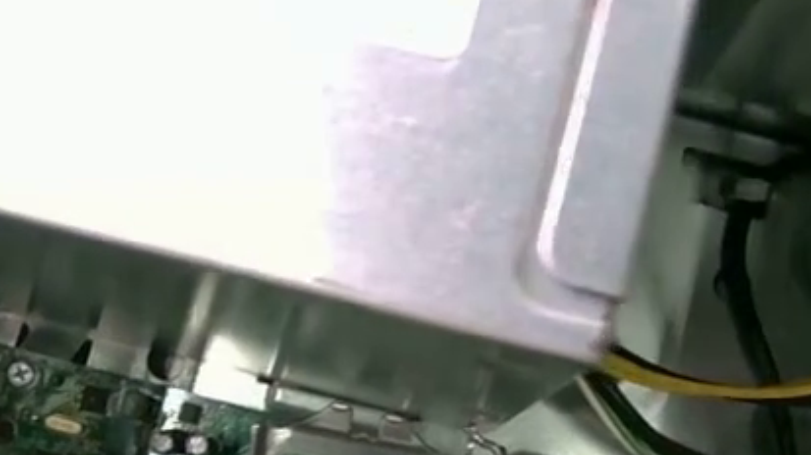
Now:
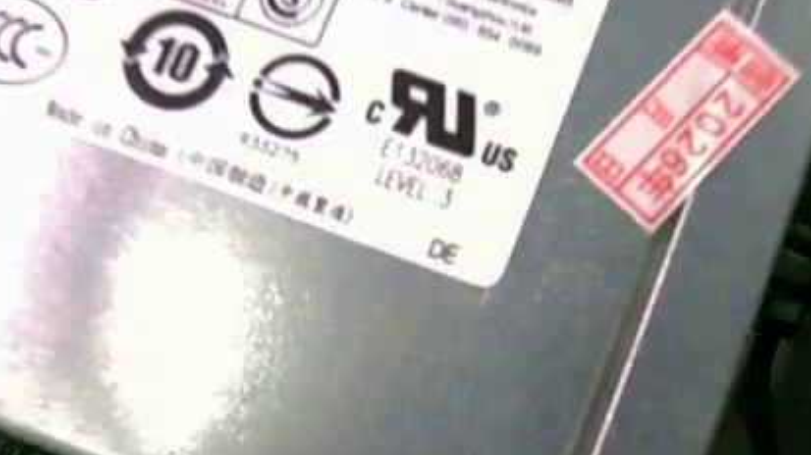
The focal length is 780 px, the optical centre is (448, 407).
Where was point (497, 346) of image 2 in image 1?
[465, 103]
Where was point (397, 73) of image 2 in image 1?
out of view
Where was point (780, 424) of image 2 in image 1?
[760, 301]
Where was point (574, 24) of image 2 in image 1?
out of view
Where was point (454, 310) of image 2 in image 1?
[425, 78]
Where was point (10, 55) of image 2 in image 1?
out of view
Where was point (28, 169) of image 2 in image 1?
[43, 5]
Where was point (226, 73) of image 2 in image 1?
out of view
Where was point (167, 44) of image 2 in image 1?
out of view
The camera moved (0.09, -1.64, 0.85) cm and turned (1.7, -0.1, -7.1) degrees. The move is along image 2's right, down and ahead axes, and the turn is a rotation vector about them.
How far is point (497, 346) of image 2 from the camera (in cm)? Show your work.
In image 1: (465, 103)
Lens distortion: small
Without the rotation = (465, 103) rotated by (-1.7, 0.1, 7.1) degrees = (502, 134)
Disparity in y = 134 - 346 = -212 px
Pixels from centre = 134 - 407 = -273 px
Depth = (focal length × move down - pixels from centre × move ahead) / disparity = (780 × (-1.64) - (-273) × 0.85) / (-212) = (-1279.2 - (-232.05)) / (-212) = -1047.15 / (-212) = 4.9 cm
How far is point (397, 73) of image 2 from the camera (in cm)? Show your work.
In image 1: out of view, so can't triangulate
Estimated depth ≈ 5.0 cm
